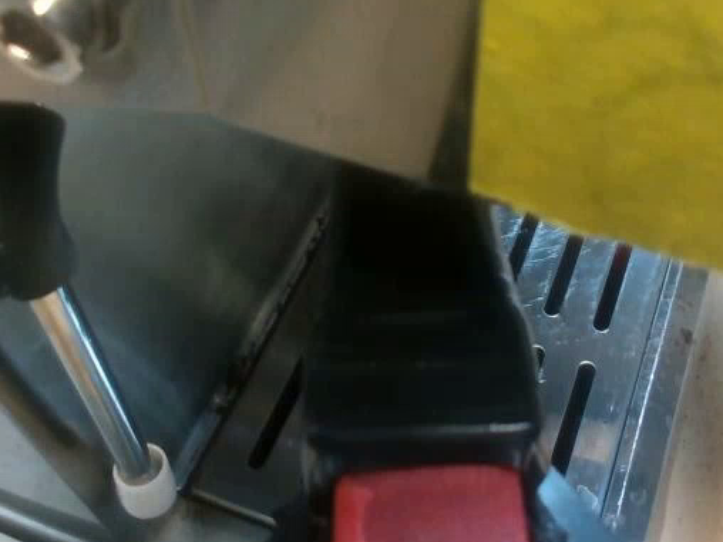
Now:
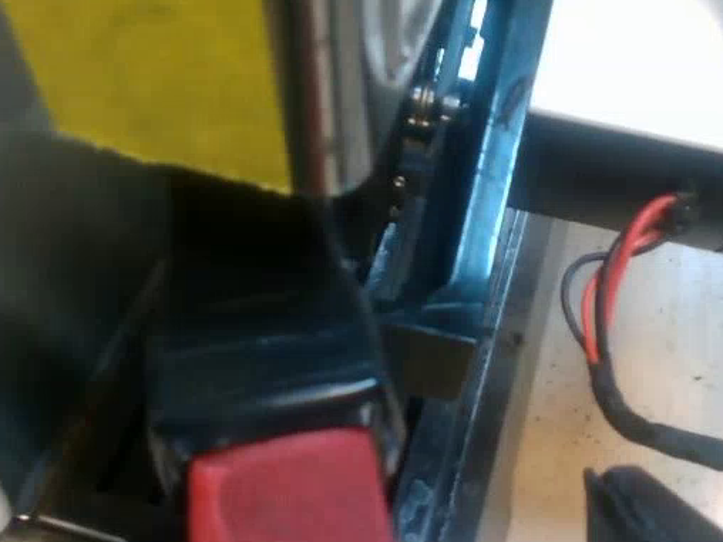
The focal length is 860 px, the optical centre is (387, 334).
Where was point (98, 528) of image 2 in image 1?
[250, 505]
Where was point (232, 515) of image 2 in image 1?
moved
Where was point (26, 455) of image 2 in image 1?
[180, 425]
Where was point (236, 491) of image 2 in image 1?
moved
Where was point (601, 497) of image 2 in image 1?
on the gripper
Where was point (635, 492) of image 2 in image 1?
on the gripper
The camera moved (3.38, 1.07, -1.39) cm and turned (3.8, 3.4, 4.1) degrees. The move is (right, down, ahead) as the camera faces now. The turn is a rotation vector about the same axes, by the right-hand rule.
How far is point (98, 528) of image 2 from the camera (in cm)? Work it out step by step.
In image 1: (250, 505)
Lens distortion: small
Corrected for the turn = (250, 505) rotated by (-3.8, -3.4, -4.1) degrees = (210, 579)
Parallax in x = 210 - 98 = 112 px
Pixels from centre = 210 - 387 = -177 px
Depth = (focal length × move right - pixels from centre × move ahead) / parallax = (860 × 3.38 - (-177) × (-1.39)) / 112 = (2906.8 - 246.03) / 112 = 2660.77 / 112 = 23.8 cm
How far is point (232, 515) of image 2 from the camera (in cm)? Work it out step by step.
In image 1: it moved, so can't triangulate
Depth by eye ≈ 8.9 cm
